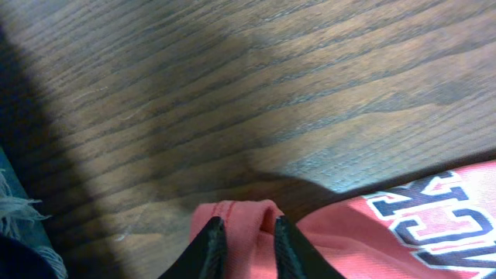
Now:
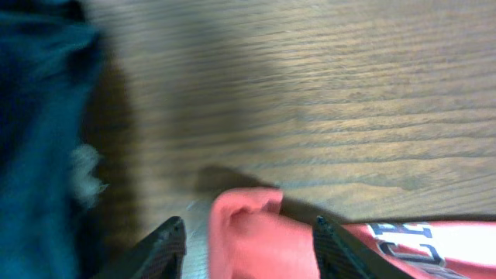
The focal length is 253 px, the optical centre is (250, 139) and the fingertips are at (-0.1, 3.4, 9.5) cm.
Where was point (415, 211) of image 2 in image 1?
[464, 132]
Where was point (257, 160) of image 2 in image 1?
[217, 119]
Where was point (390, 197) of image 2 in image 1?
[419, 121]
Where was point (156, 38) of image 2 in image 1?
out of view
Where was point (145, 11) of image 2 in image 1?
out of view
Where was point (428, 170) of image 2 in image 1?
[475, 65]
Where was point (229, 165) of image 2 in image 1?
[182, 135]
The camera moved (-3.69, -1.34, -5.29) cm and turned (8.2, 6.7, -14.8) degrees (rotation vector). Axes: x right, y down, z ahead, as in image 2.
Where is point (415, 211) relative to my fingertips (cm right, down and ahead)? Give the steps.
In image 1: (464, 132)
Lens distortion: small
Without the rotation = (464, 132) rotated by (-8.2, -6.7, 14.8) degrees = (412, 215)
Shift in y = 215 - 211 = 4 px, too small to triangulate
Depth ≈ 18.5 cm
Right of the camera ≈ 12.3 cm
Down from the camera ≈ 5.3 cm
Offset = (right, down, depth) - fingertips = (12.3, 5.3, 18.5) - (-0.1, 3.4, 9.5) = (12.4, 1.9, 9.0) cm
Between the fingers? no
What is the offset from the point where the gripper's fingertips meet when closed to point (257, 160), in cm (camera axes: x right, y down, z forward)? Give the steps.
In image 1: (217, 119)
Lens distortion: small
Without the rotation = (217, 119) rotated by (-8.2, -6.7, 14.8) degrees = (188, 143)
Shift in x = 188 - 257 = -69 px
Pixels from centre = 188 - 250 = -62 px
Depth = (focal length * move right - pixels from centre * move ahead) / shift = (253 * (-3.69) - (-62) * (-5.29)) / (-69) = (-933.57 - 327.98) / (-69) = -1261.55 / (-69) = 18.3 cm
Right of the camera = (x - centre x) * depth / focal length = (257 - 250) * 18.3 / 253 = 0.5 cm
Down from the camera = (y - centre y) * depth / focal length = (160 - 139) * 18.3 / 253 = 1.5 cm
Offset = (right, down, depth) - fingertips = (0.5, 1.5, 18.3) - (-0.1, 3.4, 9.5) = (0.6, -1.9, 8.8) cm
Between the fingers? no
